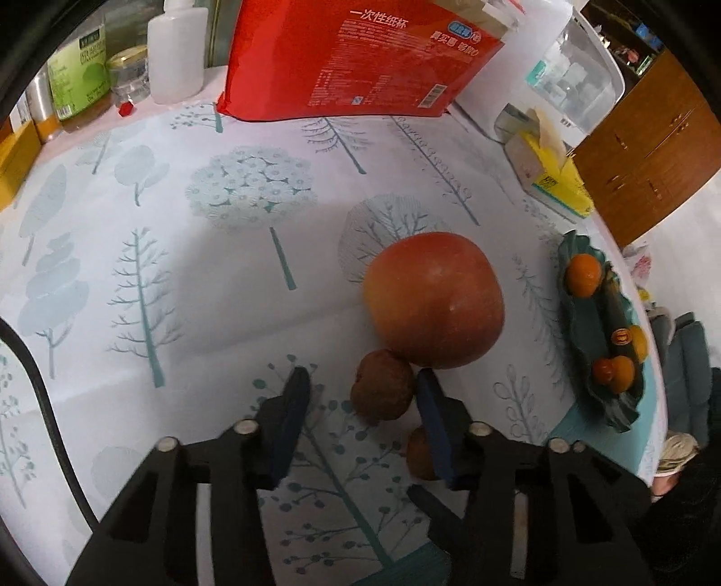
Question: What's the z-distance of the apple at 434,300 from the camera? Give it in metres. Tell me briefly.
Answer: Measured from the camera, the apple at 434,300 is 0.100 metres away.

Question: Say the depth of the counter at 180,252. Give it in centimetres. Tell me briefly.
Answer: The distance between the lens and the counter at 180,252 is 12.9 centimetres.

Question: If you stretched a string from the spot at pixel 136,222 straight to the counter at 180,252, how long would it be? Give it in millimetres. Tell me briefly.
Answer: The estimated distance from the counter at 180,252 to the spot at pixel 136,222 is 44 millimetres.

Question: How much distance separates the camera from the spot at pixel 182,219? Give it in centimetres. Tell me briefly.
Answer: The z-distance from the camera to the spot at pixel 182,219 is 13.7 centimetres.

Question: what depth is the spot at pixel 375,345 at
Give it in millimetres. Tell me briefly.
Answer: Seen from the camera, the spot at pixel 375,345 lies at a depth of 145 millimetres.

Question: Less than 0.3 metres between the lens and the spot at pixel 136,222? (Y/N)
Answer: Y.

